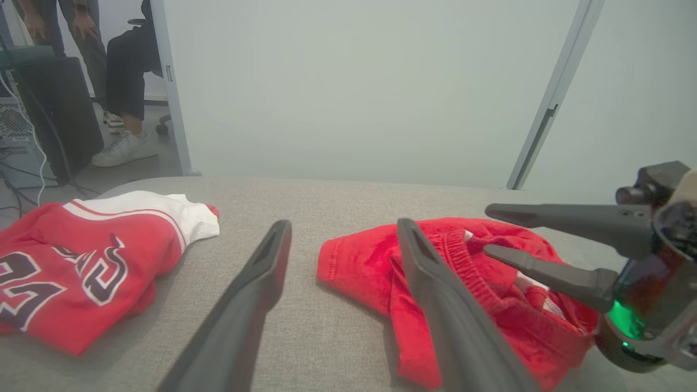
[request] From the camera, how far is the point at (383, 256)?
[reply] About 23.8 cm.
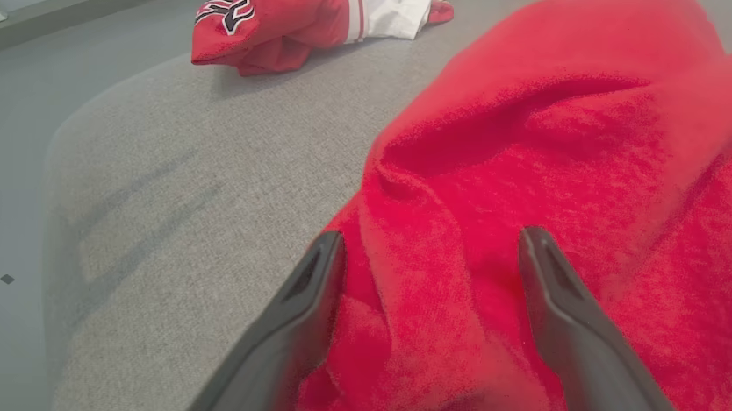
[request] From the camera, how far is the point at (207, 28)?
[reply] About 31.4 cm.
